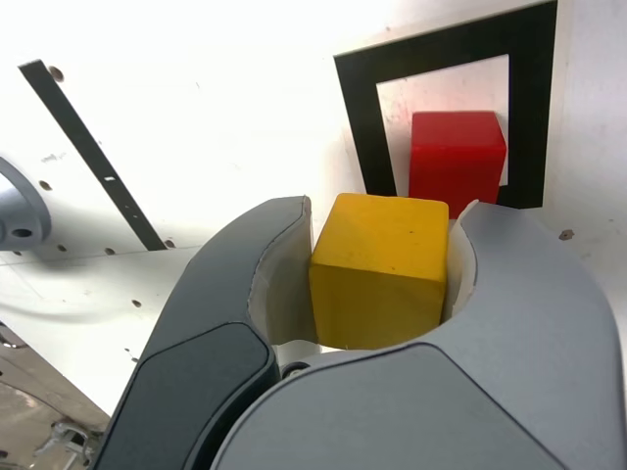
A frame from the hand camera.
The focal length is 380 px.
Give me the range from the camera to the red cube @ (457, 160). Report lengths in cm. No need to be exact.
approx. 17 cm
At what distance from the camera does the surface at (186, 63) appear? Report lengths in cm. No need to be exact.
approx. 21 cm
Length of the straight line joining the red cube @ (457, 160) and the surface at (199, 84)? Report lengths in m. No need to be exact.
approx. 0.14 m
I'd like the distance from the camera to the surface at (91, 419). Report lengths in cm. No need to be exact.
approx. 276 cm
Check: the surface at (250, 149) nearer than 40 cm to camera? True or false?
true
